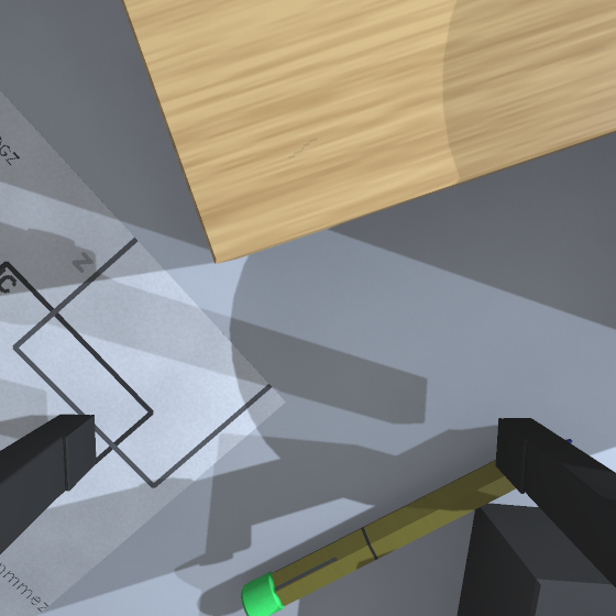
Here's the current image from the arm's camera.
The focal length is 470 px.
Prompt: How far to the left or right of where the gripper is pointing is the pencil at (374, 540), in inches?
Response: It's 0.8 in to the right.

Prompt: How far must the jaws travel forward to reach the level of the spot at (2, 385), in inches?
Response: Still 0.2 in.

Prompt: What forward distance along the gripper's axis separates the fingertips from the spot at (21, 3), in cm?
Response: I'd say 0.6 cm.

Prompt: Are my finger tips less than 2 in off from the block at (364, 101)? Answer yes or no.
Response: No.

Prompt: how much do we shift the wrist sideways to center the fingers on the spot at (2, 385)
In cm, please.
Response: About 8.0 cm to the left, I think.

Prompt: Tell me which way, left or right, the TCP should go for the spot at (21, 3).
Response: Confirmed: left.

